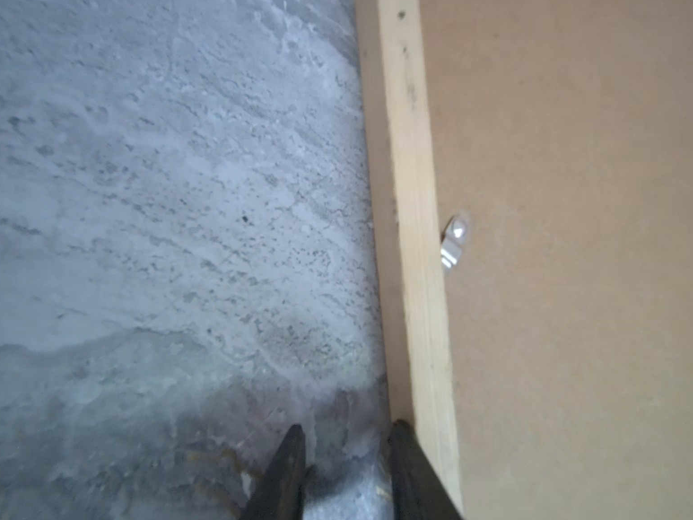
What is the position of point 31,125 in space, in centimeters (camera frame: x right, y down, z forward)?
(-8.9, -3.6, 8.7)

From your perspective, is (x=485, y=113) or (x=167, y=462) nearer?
(x=167, y=462)

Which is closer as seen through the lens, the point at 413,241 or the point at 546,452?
the point at 413,241

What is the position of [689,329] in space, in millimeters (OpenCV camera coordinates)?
(161, 31, 140)

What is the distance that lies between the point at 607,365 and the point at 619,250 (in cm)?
4.7

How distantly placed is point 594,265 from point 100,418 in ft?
0.61

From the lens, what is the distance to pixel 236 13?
0.335 feet

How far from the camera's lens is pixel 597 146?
0.437 feet

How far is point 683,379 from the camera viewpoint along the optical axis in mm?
137

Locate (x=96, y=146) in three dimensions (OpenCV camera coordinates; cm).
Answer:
(-7.4, -3.1, 9.0)

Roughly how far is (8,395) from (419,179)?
129mm

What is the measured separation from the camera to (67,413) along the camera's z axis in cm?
8.4

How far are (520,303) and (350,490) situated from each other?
0.09m

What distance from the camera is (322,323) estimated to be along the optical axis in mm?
102

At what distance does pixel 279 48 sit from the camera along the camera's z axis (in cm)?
10.5

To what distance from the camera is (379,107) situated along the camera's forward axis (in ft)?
0.32

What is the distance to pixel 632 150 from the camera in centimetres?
13.8

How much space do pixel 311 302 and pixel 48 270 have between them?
7.5 centimetres

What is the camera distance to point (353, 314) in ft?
0.34

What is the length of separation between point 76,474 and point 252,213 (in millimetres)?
85

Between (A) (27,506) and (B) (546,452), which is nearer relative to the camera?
(A) (27,506)
